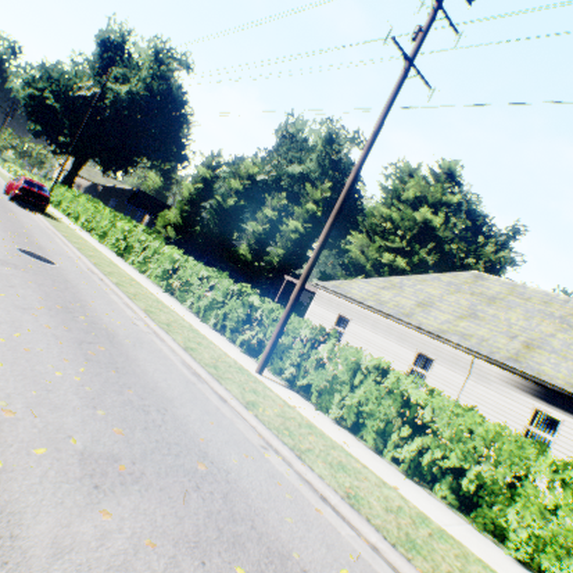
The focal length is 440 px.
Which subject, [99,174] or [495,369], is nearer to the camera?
[495,369]

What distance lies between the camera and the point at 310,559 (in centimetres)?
454

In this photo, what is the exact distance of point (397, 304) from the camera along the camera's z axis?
72.0ft

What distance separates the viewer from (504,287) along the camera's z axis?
74.2 feet

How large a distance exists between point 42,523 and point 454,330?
18.4 m

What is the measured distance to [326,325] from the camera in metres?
23.9

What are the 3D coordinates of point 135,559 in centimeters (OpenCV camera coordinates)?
(-113, 203, 335)

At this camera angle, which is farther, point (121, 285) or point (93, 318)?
point (121, 285)

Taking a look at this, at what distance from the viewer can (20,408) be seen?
4.55 meters

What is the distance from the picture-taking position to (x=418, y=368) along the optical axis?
1951 centimetres

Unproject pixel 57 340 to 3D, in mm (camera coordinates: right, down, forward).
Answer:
(-3639, 849, 6969)

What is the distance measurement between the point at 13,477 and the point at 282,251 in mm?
50766

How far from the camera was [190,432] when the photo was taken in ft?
20.0

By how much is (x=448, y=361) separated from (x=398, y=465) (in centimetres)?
995

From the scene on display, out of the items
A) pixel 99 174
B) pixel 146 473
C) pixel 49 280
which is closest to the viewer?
pixel 146 473

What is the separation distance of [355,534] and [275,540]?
150 cm

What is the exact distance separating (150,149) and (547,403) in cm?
5862

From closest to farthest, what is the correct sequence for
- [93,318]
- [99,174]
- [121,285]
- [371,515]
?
1. [371,515]
2. [93,318]
3. [121,285]
4. [99,174]

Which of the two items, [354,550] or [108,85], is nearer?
[354,550]

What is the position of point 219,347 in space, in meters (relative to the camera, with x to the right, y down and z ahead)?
(-1.85, 1.67, 12.27)

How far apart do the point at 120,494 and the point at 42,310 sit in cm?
529

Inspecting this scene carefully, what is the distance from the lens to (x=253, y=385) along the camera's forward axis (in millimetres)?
9945

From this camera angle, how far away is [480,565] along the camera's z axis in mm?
6280
